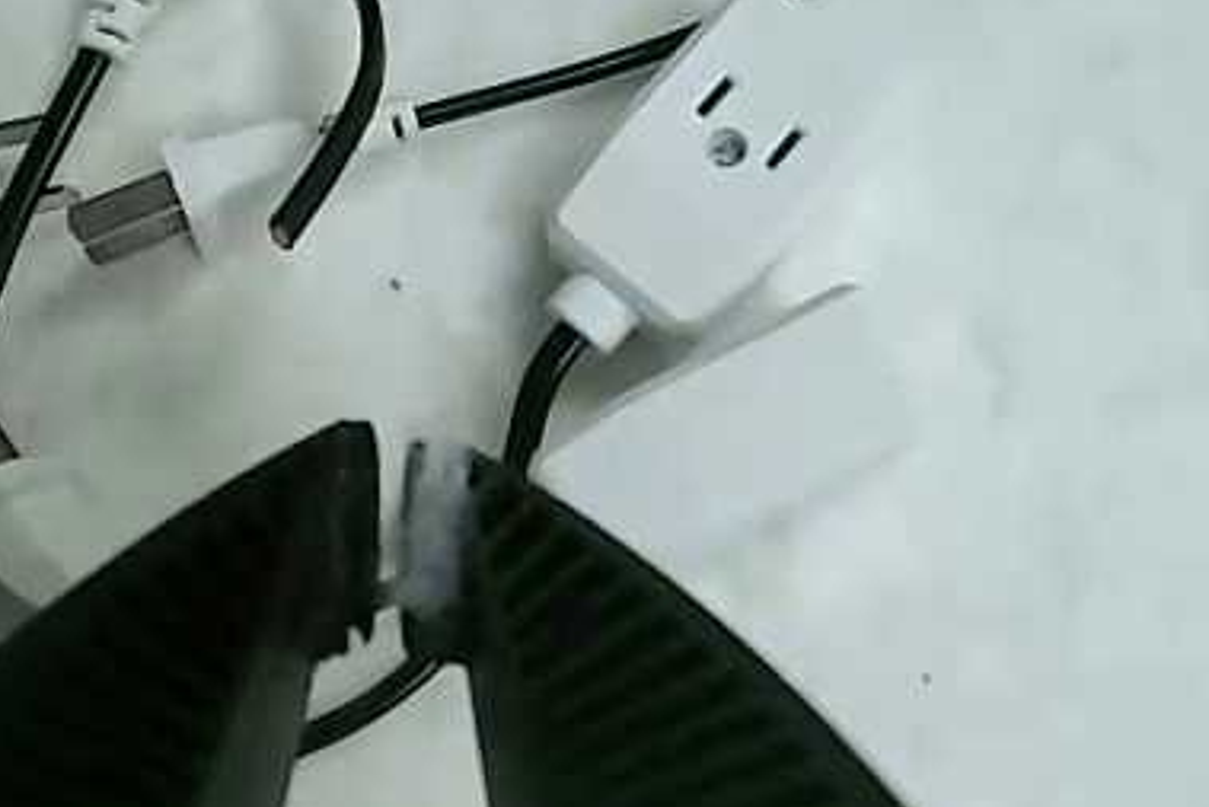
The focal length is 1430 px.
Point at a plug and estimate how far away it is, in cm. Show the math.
Location: (725, 154)
Endpoints: (592, 338), (828, 13)
Apparent size = √((828 − 592)² + (338 − 13)²) = 402 px
Actual size ≈ 5.9 cm
Distance = focal length × actual size / apparent size = 1430 × 5.9 / 402 = 21.0 cm
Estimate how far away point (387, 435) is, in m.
0.21
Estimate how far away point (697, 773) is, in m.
0.09
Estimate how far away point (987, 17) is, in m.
0.23
